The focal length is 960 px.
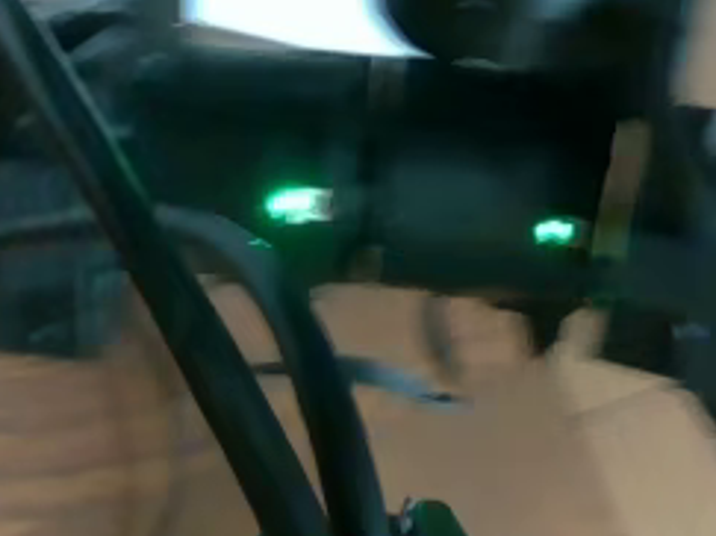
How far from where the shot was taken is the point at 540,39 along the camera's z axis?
7.60 inches

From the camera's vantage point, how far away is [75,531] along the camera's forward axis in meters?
0.505

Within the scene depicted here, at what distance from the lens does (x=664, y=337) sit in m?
0.196

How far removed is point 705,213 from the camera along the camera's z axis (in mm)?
190

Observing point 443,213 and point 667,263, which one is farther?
point 443,213

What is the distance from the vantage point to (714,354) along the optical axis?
0.191 metres

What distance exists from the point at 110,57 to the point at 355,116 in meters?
0.057

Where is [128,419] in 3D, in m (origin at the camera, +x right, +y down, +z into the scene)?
(-0.133, 0.087, 0.560)

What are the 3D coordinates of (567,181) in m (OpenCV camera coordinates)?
(0.046, -0.019, 0.211)

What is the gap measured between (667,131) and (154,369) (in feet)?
1.471

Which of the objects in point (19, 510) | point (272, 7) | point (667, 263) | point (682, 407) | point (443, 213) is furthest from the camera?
point (682, 407)

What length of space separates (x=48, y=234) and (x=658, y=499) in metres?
0.893

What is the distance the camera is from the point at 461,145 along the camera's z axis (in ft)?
0.698

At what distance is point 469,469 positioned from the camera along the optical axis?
817 mm

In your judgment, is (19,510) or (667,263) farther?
(19,510)

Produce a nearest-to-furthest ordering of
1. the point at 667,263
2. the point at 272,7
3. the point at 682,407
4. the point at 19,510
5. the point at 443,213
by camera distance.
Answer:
1. the point at 667,263
2. the point at 443,213
3. the point at 19,510
4. the point at 272,7
5. the point at 682,407

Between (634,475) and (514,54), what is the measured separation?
0.882 metres

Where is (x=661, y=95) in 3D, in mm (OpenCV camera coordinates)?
(62, -35, 194)

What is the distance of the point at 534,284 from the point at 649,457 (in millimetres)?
841

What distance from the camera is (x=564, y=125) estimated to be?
0.211 m

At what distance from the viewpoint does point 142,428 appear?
0.567 m

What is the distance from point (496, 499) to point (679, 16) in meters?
0.692
